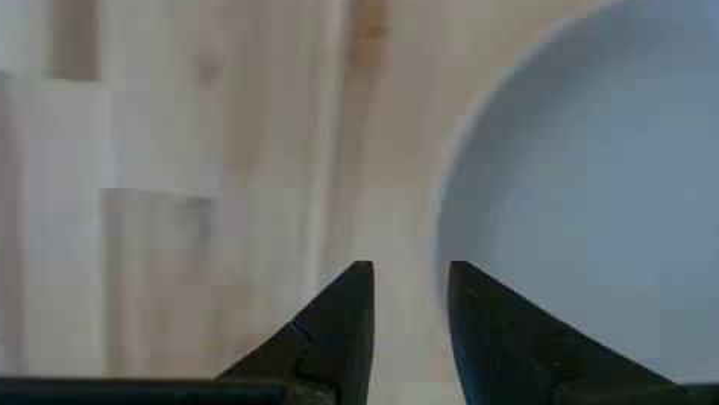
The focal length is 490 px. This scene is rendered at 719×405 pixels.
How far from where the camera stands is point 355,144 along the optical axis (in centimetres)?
19.4

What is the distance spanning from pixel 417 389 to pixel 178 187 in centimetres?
13.7

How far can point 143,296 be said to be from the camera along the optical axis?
0.683 ft

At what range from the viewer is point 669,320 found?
8.66 inches

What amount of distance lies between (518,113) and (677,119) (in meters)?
0.070

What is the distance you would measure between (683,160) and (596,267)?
5.7 centimetres

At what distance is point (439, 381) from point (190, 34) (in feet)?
0.589

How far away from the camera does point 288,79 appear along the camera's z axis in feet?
0.614

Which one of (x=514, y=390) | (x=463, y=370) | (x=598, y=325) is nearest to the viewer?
(x=514, y=390)

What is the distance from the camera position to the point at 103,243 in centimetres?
20.2

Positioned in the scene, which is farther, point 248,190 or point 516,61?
point 248,190

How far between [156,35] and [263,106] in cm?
4.6

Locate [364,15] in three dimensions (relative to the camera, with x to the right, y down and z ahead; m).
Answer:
(0.002, -0.070, 0.182)

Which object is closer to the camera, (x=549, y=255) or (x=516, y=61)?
(x=516, y=61)

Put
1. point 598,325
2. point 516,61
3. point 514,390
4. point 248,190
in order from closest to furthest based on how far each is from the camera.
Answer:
1. point 514,390
2. point 516,61
3. point 248,190
4. point 598,325

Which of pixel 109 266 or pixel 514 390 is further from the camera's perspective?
pixel 109 266

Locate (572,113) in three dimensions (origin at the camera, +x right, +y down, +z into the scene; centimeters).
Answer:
(8.5, -3.6, 19.3)

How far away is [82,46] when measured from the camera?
0.182m

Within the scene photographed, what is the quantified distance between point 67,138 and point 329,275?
116mm

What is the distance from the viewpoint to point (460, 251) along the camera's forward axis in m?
0.207

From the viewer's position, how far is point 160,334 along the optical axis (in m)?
0.213

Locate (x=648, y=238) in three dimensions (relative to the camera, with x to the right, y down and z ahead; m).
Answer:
(0.126, 0.016, 0.209)

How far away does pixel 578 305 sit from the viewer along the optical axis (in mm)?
216
